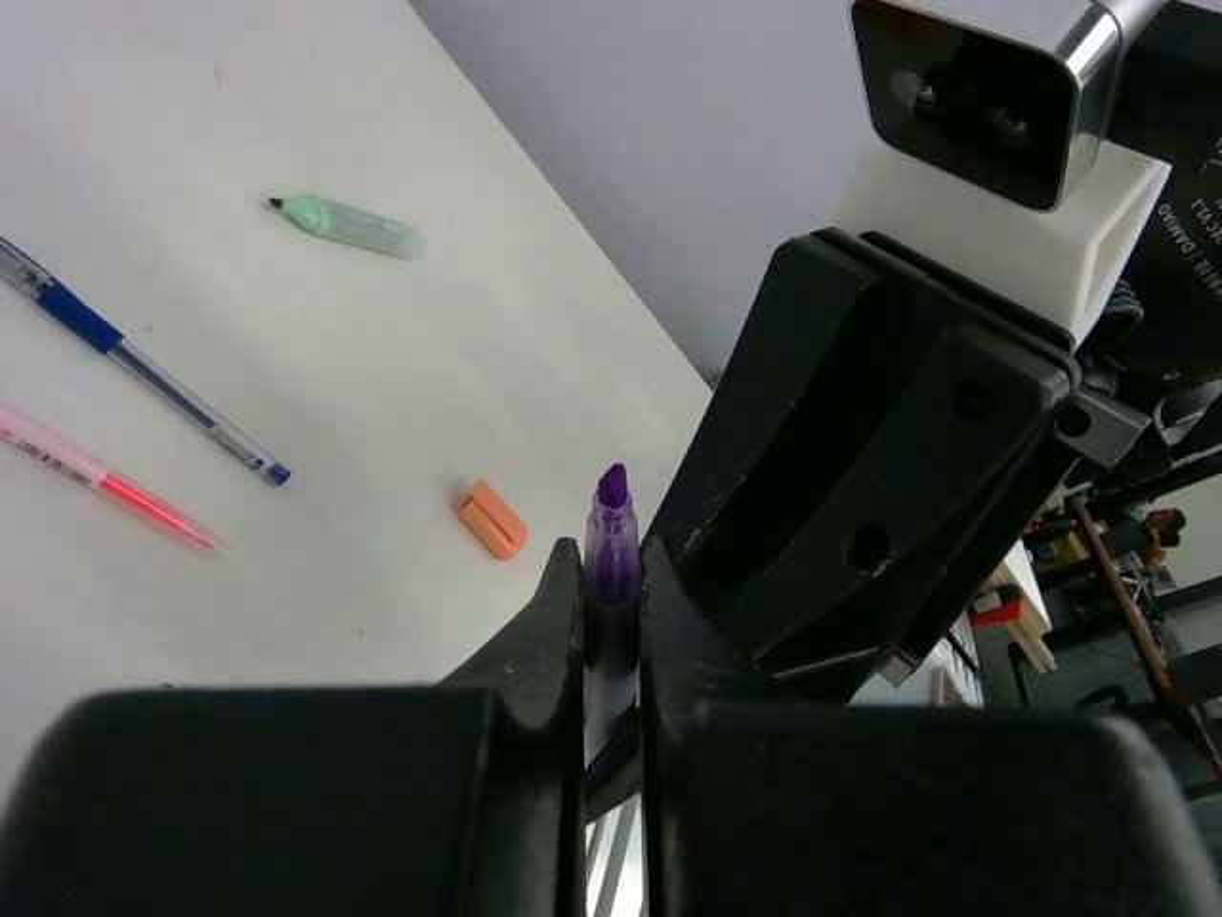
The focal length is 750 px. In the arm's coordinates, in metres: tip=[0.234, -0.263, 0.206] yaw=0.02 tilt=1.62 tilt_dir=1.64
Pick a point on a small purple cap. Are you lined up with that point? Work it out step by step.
Small purple cap: at (613, 488)
Spot straight below the gripper: (185, 801)
Error right in the picture ≈ -0.025 m (measured parallel to the ground, though from here the point appears right of the landing spot)
Error up in the picture ≈ -0.014 m (measured parallel to the ground, though from here the point appears above the landing spot)
Picture right, in the arm's axes = (cos(yaw), sin(yaw)) = (cos(0.02), sin(0.02)) = (1.000, 0.020)
Picture up, in the arm's axes = (-sin(yaw), cos(yaw)) = (-0.020, 1.000)
Move = error right × picture right + error up × picture up = -0.025 × (1.000, 0.020) + (-0.014) × (-0.020, 1.000) = (-0.025, -0.015) m
Goal = tip + move = (0.234, -0.263) + (-0.025, -0.015) = (0.209, -0.278) m
Distance to move = √((-0.025)² + (-0.015)²) = 0.029 m
Lined up (within 0.02 m)? 0.029 ≥ 0.02, so no
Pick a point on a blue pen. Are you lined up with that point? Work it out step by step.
Blue pen: at (23, 272)
Spot straight below the gripper: (185, 801)
Error right in the picture ≈ -0.132 m
Error up in the picture ≈ 0.158 m
Picture right, in the arm's axes = (cos(yaw), sin(yaw)) = (cos(0.02), sin(0.02)) = (1.000, 0.020)
Picture up, in the arm's axes = (-sin(yaw), cos(yaw)) = (-0.020, 1.000)
Move = error right × picture right + error up × picture up = -0.132 × (1.000, 0.020) + 0.158 × (-0.020, 1.000) = (-0.135, 0.155) m
Goal = tip + move = (0.234, -0.263) + (-0.135, 0.155) = (0.099, -0.108) m
Distance to move = √((-0.135)² + 0.155²) = 0.206 m
Lined up (within 0.02 m)? 0.206 ≥ 0.02, so no
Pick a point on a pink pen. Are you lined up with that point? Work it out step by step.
Pink pen: at (23, 430)
Spot straight below the gripper: (185, 801)
Error right in the picture ≈ -0.100 m
Error up in the picture ≈ 0.097 m
Picture right, in the arm's axes = (cos(yaw), sin(yaw)) = (cos(0.02), sin(0.02)) = (1.000, 0.020)
Picture up, in the arm's axes = (-sin(yaw), cos(yaw)) = (-0.020, 1.000)
Move = error right × picture right + error up × picture up = -0.100 × (1.000, 0.020) + 0.097 × (-0.020, 1.000) = (-0.102, 0.095) m
Goal = tip + move = (0.234, -0.263) + (-0.102, 0.095) = (0.132, -0.168) m
Distance to move = √((-0.102)² + 0.095²) = 0.139 m
Lined up (within 0.02 m)? 0.139 ≥ 0.02, so no
